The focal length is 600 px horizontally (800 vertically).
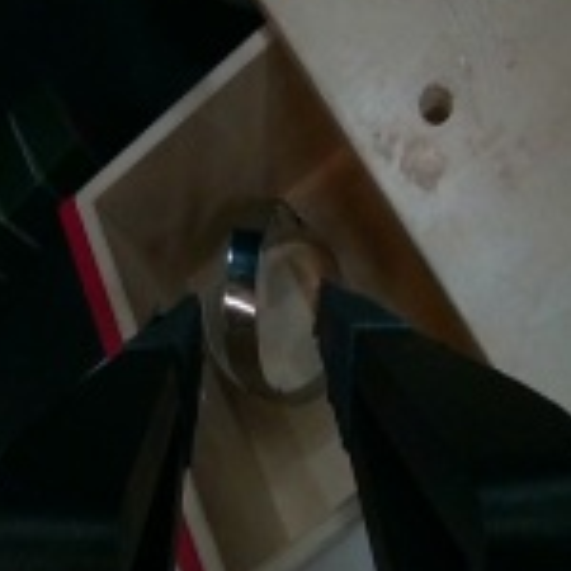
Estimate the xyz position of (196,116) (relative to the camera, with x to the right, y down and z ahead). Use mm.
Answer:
(-33, -47, 216)

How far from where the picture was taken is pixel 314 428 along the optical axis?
27.1 cm

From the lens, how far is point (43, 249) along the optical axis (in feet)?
1.073

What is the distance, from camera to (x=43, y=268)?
0.326m

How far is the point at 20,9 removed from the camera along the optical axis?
0.371m

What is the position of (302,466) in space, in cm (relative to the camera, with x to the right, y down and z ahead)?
(0.7, 5.9, 26.8)

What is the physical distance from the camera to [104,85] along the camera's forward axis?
0.343m

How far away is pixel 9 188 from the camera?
0.974ft

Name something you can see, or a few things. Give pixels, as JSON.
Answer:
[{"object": "drawer", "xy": [260, 519]}]

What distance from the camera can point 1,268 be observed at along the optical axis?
0.317m

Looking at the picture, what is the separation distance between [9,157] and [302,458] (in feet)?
0.621

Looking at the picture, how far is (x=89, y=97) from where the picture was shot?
1.127 ft
